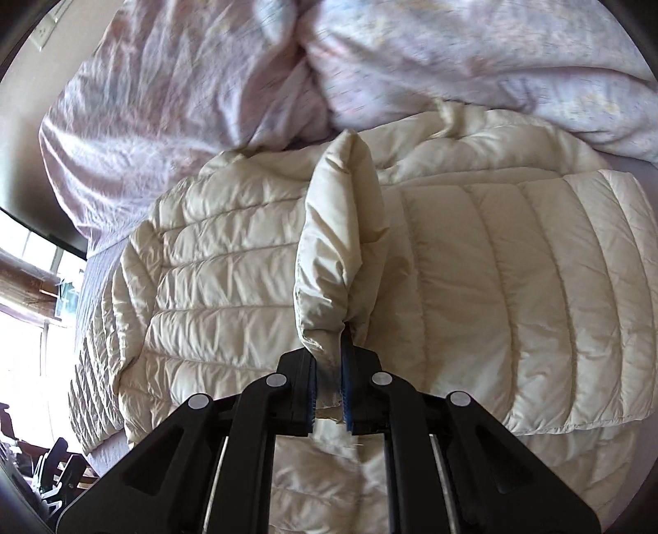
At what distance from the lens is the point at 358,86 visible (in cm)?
17.9

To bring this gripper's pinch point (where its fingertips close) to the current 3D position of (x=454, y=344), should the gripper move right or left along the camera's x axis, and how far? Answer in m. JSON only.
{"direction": "right", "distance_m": 0.066}

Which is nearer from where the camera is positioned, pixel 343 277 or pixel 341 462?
pixel 343 277

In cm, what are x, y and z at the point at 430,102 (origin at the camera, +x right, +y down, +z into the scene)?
(9.3, -15.0, 18.1)

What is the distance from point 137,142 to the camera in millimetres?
199

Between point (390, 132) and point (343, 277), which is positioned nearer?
point (343, 277)

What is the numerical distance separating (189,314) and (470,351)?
0.209 metres

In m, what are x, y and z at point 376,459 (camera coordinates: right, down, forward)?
(0.029, 0.116, 0.119)

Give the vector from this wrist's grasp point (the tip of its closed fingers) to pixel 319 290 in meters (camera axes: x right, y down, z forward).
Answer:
(-0.005, -0.028, -0.030)

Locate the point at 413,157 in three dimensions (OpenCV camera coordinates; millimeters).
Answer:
(66, -86, 175)

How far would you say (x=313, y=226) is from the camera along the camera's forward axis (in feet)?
0.352

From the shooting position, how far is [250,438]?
5.0 centimetres

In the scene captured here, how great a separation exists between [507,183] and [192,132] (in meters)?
0.282

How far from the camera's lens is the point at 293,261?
0.178 metres

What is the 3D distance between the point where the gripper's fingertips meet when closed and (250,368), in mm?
73

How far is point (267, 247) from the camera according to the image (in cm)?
18.7

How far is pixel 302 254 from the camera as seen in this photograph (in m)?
0.108

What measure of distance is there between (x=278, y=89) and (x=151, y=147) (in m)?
0.157

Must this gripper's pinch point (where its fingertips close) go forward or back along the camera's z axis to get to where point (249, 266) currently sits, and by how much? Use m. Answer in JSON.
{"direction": "forward", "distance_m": 0.058}

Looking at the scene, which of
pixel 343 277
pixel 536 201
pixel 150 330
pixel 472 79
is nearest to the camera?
pixel 343 277

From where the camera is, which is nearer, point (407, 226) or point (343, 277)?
point (343, 277)

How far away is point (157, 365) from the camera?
189 millimetres

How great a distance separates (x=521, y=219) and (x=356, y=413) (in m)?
0.146

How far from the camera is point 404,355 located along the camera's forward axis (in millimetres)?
125

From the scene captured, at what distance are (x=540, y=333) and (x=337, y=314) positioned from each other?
0.117m

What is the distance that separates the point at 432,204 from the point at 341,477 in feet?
0.598

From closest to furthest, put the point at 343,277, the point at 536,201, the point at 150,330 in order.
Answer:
the point at 343,277 < the point at 536,201 < the point at 150,330
